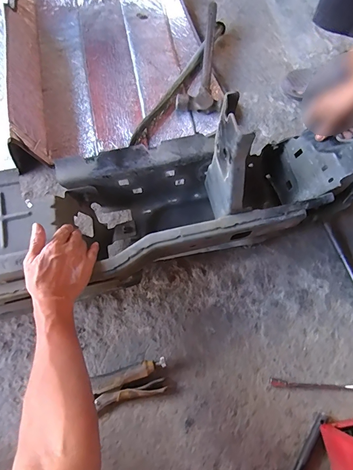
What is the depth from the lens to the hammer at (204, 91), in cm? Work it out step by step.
Opposite edges: (211, 2), (205, 112)
Actual size across the line of sight: about 30.0 cm
Apparent size = sqrt((211 - 205)^2 + (112 - 2)^2) = 110 px
Focal length: about 320 px
Distance from the camera = focal length * actual size / apparent size = 320 * 30.0 / 110 = 87.3 cm
